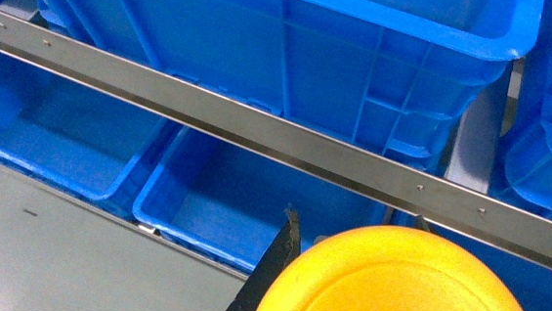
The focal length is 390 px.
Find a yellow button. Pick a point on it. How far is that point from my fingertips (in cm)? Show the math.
Where the fingertips would meet: pixel (353, 232), depth ≈ 10.1 cm
Yellow button: pixel (391, 306), depth ≈ 6.8 cm
Ahead = object depth - fingertip depth = 6.8 - 10.1 = -3.3 cm
Right of the fingertips ≈ 0.4 cm
Down from the fingertips ≈ 0.6 cm
Distance = √(ahead² + right² + down²) = √((-3.3)² + 0.4² + 0.6²) = 3.4 cm
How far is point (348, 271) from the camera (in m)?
0.070
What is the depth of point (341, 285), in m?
0.069
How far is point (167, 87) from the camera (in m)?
0.383
